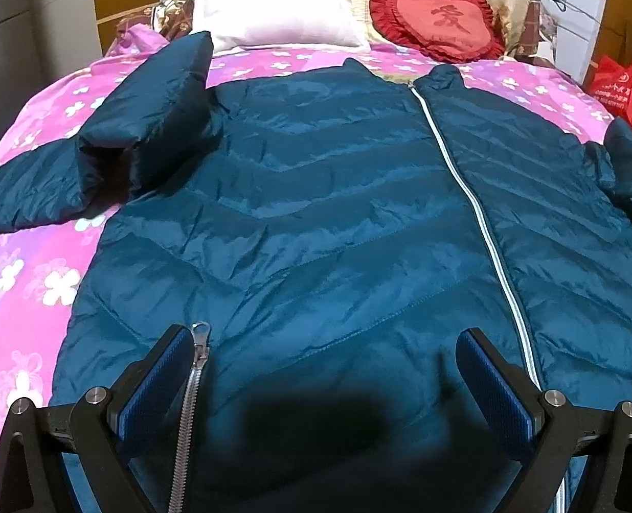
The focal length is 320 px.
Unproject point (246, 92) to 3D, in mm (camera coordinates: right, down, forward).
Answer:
(-84, -193, 332)

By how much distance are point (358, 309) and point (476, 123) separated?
0.306 m

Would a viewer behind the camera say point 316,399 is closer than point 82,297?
Yes

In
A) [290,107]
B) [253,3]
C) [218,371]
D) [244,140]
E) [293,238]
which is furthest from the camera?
[253,3]

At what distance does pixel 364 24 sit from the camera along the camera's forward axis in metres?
0.753

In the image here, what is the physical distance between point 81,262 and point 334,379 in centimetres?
20.9

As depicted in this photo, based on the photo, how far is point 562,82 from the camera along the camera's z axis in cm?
68.2

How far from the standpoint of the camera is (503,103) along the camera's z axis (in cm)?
36.0

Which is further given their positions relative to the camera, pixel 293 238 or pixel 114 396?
pixel 293 238

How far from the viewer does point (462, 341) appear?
0.353 ft

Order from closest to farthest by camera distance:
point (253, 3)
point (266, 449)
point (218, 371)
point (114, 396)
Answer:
1. point (114, 396)
2. point (266, 449)
3. point (218, 371)
4. point (253, 3)

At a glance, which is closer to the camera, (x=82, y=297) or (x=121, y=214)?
(x=82, y=297)

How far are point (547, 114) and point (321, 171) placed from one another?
570 mm

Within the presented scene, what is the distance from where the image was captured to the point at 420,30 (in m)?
0.717

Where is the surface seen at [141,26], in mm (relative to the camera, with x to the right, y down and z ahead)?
(-462, -592, 564)

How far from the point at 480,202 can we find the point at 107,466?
269 millimetres

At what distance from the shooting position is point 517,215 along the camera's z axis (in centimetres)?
21.3

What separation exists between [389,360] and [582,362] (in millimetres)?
127

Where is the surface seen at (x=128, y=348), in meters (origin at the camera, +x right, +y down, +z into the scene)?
(-0.099, 0.049, 0.140)

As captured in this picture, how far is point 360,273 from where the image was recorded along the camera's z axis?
0.167 meters

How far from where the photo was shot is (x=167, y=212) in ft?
0.647

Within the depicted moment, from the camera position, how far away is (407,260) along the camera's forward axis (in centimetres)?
17.3

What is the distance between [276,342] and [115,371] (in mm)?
87
